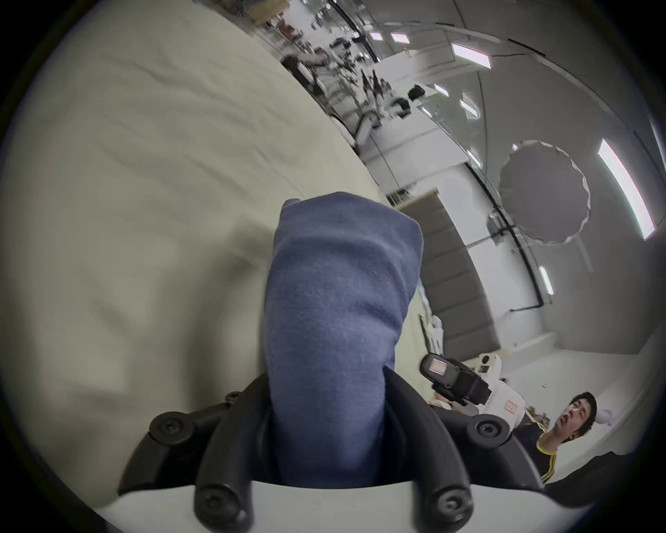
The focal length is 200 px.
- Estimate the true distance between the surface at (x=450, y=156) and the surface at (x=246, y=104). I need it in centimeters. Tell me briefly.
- distance from the surface at (x=450, y=156) to the surface at (x=246, y=104) is roughly 331.1cm
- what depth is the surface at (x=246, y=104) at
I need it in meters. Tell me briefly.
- From the lens, the surface at (x=246, y=104) is about 0.211m away.
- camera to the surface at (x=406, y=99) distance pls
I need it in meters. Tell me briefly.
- From the viewpoint of this photo, the surface at (x=406, y=99) is 1.749m away.
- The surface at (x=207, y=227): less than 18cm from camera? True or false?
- True
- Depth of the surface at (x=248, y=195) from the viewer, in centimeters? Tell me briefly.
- The estimated depth of the surface at (x=248, y=195) from the camera is 16.7cm.
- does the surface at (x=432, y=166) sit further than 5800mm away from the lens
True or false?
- False
